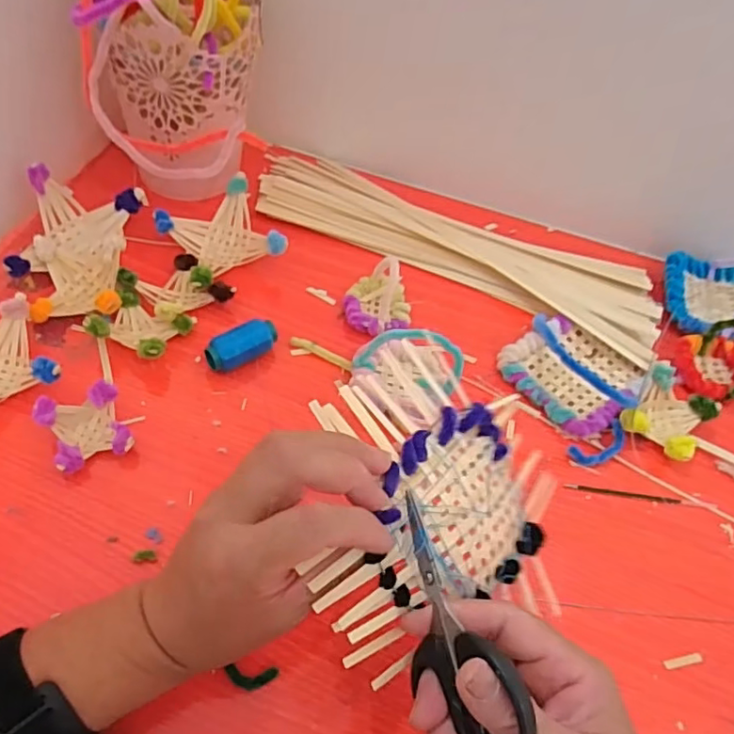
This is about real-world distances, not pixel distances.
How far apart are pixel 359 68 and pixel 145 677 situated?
60.4cm

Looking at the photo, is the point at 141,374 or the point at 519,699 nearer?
the point at 519,699

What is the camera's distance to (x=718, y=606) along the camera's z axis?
0.396m

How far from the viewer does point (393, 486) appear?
267 mm

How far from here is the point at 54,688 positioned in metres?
0.222

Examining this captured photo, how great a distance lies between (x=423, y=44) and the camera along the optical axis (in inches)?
25.19

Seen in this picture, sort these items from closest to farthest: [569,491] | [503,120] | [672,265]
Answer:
[569,491] → [672,265] → [503,120]

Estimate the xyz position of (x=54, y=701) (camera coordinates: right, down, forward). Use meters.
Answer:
(-0.142, 0.152, 0.219)

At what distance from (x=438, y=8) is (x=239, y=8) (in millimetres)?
233

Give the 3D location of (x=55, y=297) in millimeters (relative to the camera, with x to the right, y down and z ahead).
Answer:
(-249, -54, 443)

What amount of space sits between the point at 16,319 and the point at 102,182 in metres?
0.194

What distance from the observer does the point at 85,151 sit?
53.0 cm

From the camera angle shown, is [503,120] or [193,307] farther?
[503,120]

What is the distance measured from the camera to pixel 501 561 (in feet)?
0.970

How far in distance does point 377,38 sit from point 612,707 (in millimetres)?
613

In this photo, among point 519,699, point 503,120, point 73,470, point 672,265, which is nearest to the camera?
point 519,699

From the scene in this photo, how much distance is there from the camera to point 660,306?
0.550 metres

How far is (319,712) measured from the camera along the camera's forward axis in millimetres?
300

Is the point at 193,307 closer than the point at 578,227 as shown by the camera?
Yes

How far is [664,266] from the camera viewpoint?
0.572 m

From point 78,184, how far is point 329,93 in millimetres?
276

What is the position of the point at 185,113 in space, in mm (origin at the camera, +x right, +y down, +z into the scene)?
(-144, -188, 473)

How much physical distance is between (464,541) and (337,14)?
1.829 ft
